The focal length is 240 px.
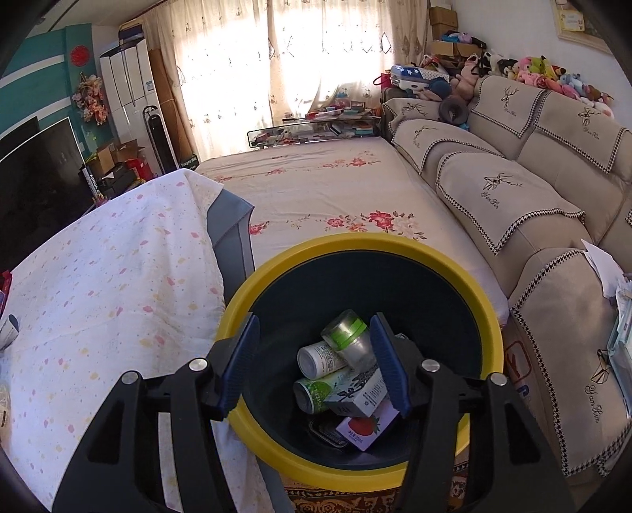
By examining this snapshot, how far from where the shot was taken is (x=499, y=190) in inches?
26.53

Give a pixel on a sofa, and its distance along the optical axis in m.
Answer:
[513, 190], 0.636 m

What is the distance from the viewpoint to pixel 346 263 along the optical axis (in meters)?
0.256

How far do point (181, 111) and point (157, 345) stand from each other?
2.860 meters

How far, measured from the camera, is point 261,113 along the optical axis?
7.232ft

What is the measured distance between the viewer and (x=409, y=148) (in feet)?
4.528

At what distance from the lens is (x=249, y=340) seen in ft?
0.339

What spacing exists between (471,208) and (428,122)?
882mm

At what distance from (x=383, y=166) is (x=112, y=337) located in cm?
164.8

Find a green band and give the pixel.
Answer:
(345,335)

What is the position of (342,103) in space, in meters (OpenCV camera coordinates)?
(0.289, -1.578, 2.099)

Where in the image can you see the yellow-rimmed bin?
[354, 243]

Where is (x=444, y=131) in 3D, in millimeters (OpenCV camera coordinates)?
(783, -756, 1158)

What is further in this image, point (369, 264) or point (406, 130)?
point (406, 130)

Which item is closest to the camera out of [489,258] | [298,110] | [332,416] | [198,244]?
[198,244]

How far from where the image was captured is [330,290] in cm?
27.0

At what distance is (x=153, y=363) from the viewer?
0.125 meters

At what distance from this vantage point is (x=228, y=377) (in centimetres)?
7.4

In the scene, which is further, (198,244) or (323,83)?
(323,83)

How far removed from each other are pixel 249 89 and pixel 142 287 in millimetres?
2622
